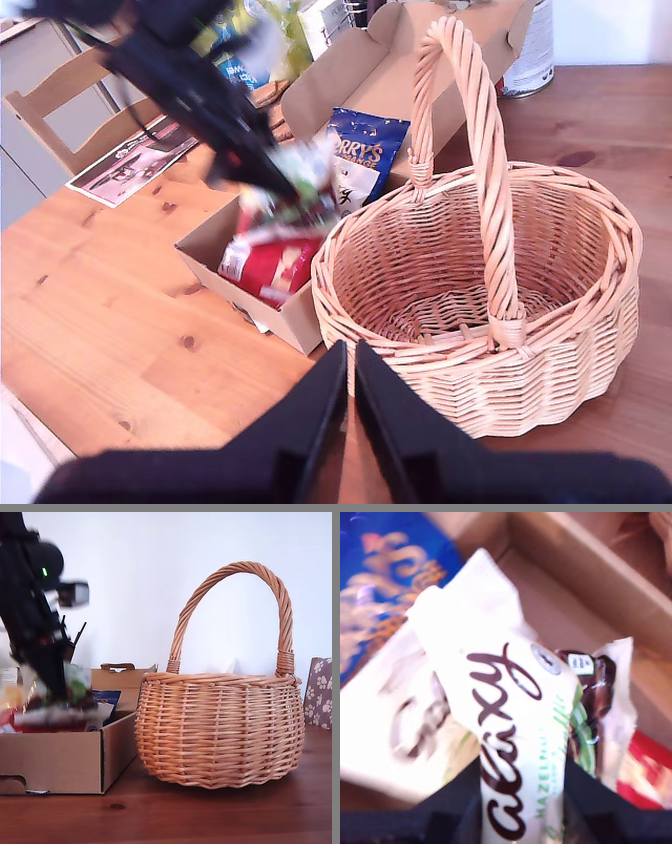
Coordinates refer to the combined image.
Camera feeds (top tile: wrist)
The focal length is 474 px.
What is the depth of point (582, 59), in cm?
66.7
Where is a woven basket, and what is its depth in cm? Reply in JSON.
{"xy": [567, 348], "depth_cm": 26.2}
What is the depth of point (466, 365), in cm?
26.3
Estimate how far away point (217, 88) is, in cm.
39.8
